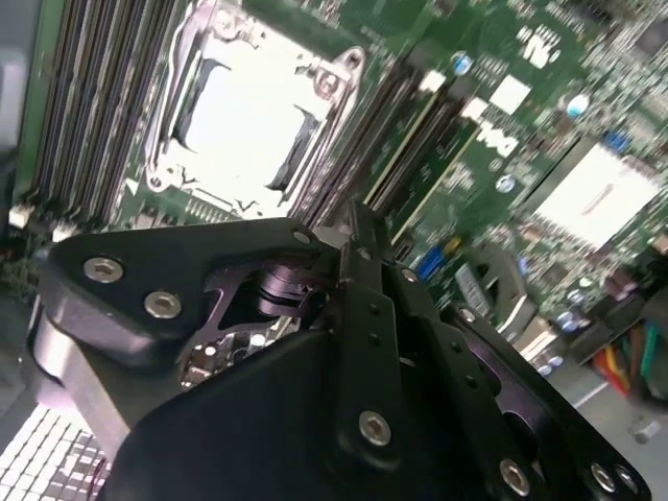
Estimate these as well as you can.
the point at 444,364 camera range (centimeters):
8.9
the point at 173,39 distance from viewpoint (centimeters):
16.6
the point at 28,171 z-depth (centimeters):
19.7
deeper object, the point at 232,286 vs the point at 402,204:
point at 402,204
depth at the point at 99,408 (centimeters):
6.7
